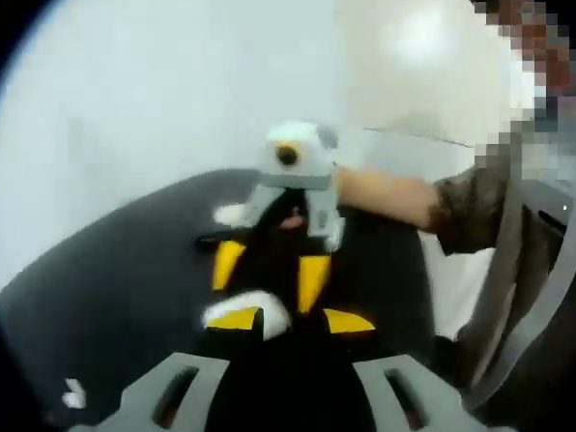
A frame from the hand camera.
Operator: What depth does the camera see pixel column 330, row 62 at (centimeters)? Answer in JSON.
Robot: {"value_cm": 49.0}
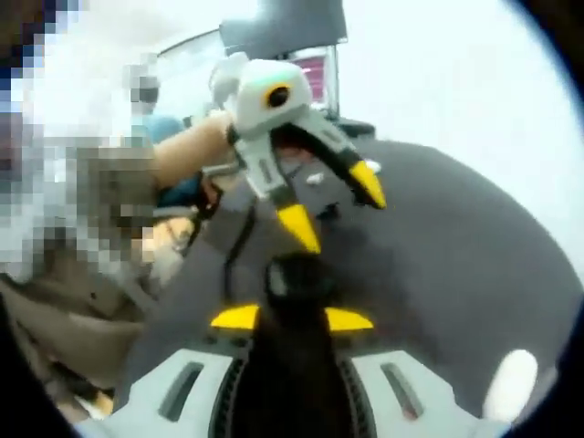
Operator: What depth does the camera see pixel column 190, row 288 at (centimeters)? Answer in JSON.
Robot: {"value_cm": 14.6}
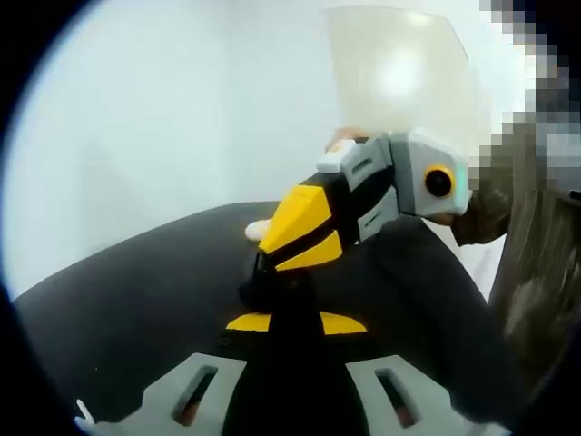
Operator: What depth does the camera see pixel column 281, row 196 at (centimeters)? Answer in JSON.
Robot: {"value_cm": 72.2}
